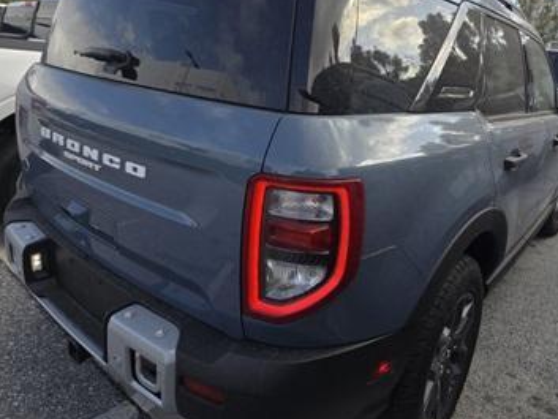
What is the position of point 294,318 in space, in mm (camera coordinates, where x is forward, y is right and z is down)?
(1329, 51, 291)

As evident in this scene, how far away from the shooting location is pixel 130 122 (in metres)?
1.55

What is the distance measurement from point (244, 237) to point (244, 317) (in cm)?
23

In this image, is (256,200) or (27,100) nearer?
(256,200)

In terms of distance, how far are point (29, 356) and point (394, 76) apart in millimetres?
2239

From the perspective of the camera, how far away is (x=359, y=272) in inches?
52.5

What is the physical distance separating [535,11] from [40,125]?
2081 cm

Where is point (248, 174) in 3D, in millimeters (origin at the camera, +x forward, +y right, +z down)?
(1251, -73, -96)

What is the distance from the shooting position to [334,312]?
1.35 m

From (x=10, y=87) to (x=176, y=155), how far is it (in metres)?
2.56

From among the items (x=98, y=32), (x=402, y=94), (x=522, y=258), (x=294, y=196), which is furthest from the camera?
(x=522, y=258)

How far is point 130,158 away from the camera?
5.15 ft

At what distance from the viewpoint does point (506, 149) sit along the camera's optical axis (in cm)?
204

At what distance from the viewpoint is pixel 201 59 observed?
1.48m

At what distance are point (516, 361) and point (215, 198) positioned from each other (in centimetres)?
211

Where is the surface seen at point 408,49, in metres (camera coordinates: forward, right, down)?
(1.53, 0.45, -0.55)

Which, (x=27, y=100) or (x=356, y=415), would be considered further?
(x=27, y=100)

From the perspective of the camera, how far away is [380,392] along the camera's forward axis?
1543mm

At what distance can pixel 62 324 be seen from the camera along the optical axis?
193cm

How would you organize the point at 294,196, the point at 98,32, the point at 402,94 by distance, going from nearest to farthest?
the point at 294,196 < the point at 402,94 < the point at 98,32

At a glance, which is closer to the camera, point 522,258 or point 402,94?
point 402,94

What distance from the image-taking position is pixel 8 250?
214cm

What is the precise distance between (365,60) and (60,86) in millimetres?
1276
